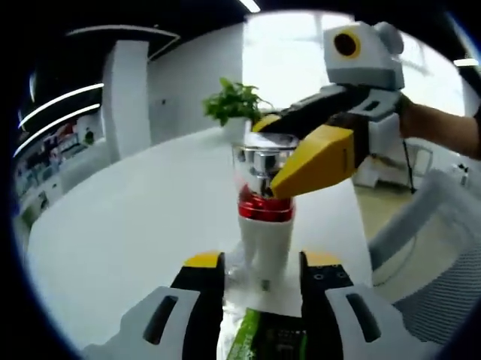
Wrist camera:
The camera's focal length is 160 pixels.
**I need to know: is the white bottle at (x=265, y=236) over 15 cm from the camera?
A: Yes
B: No**
B

**I need to know: is the white table at (x=127, y=247) over 46 cm from the camera?
A: Yes
B: No**
B

**I need to know: is the point at (x=260, y=252) over 20 cm from the camera?
A: Yes
B: No**
B

**I need to know: is the point at (x=333, y=126) over 4 cm from the camera?
A: Yes
B: No**
A

